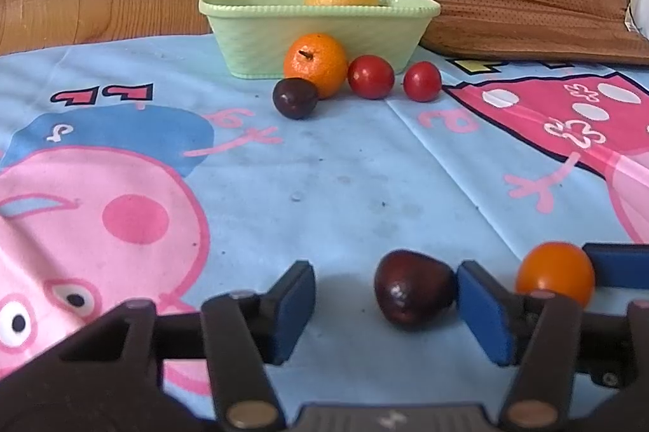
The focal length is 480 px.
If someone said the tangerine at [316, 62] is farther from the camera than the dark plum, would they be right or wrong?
right
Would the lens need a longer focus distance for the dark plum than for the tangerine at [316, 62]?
no
